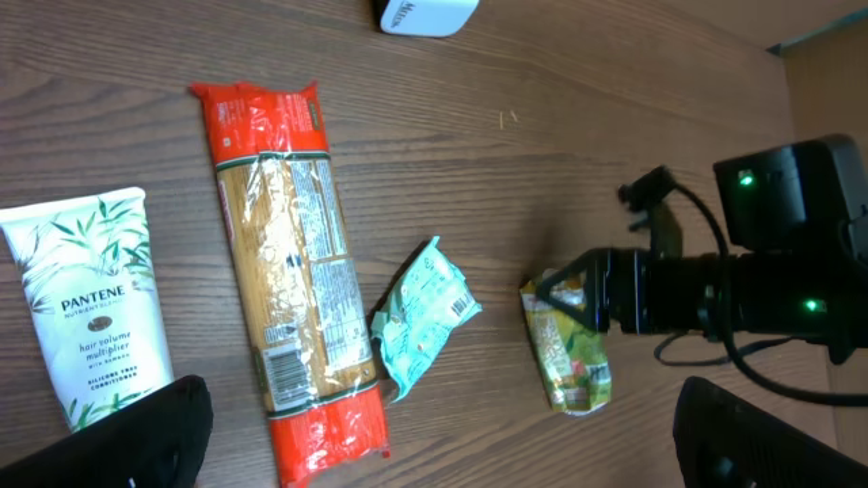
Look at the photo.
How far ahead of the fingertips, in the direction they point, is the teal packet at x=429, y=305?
24.3 centimeters.
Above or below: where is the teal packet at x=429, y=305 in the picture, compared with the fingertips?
Above.
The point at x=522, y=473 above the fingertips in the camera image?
No.
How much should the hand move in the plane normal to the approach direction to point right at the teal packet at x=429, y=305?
0.5 centimeters left, then 13.9 centimeters down.
